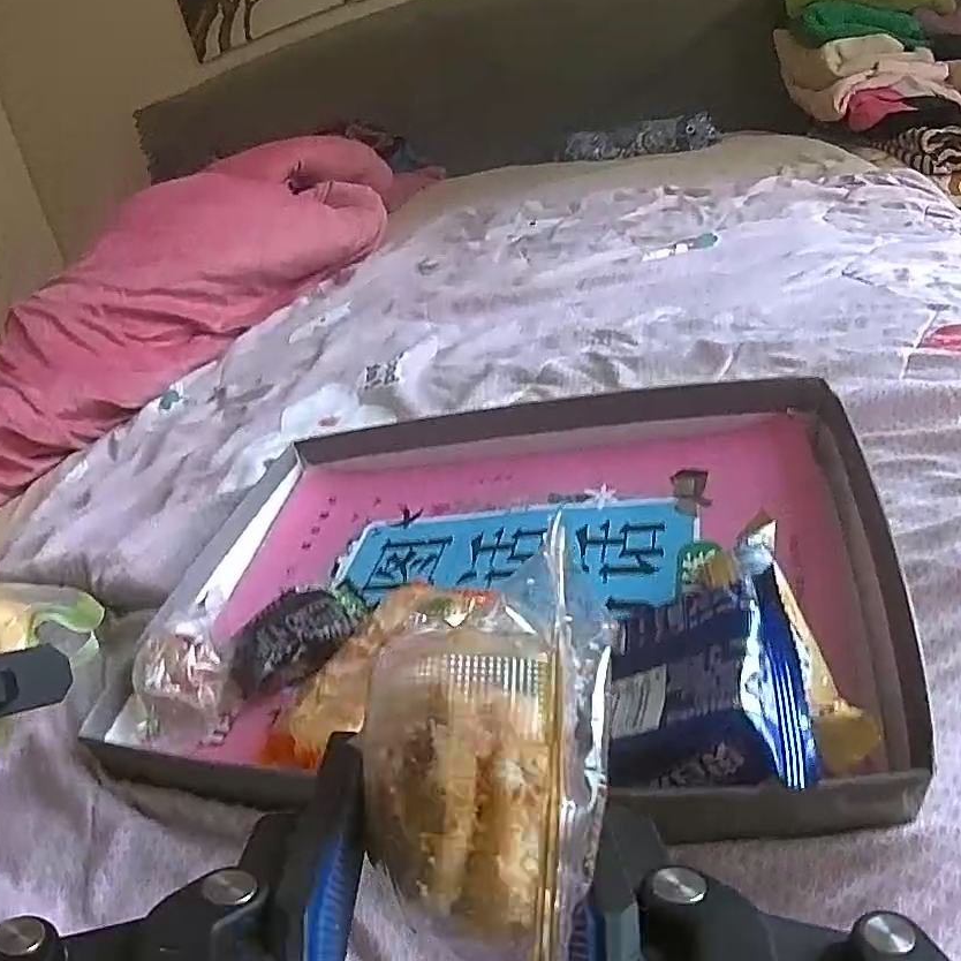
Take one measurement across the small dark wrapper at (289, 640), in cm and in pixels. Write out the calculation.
Real size ≈ 5.7 cm
Opposite edges: (238, 688), (340, 595)
Size in pixels = √((340 − 238)² + (688 − 595)²) = 138 px
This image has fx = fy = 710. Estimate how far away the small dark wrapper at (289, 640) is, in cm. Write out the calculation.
Distance from the camera = focal length × real size ÷ size in pixels = 710 × 5.7 ÷ 138 = 29.3 cm
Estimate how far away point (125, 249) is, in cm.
72.0
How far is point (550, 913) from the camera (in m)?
0.078
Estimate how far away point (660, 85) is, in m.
1.547
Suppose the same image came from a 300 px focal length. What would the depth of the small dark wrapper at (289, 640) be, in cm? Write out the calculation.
Distance from the camera = focal length × real size ÷ size in pixels = 300 × 5.7 ÷ 138 = 12.4 cm
